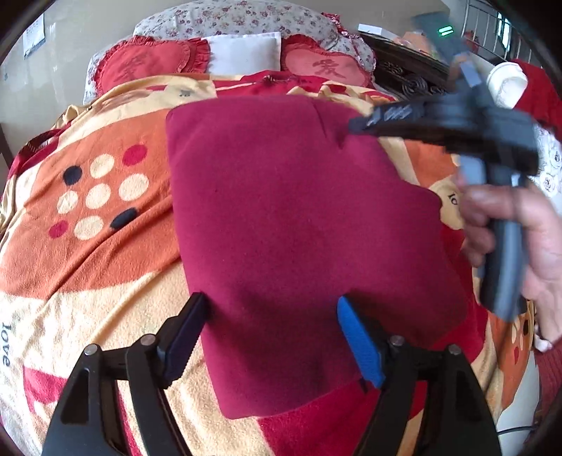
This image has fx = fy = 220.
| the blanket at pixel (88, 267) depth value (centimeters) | 14.4 |
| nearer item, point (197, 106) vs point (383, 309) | point (383, 309) |
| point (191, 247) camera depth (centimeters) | 12.6 |
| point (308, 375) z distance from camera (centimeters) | 9.8 |
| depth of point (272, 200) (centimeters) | 13.0 |
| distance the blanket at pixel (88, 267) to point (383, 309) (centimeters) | 23.9 |
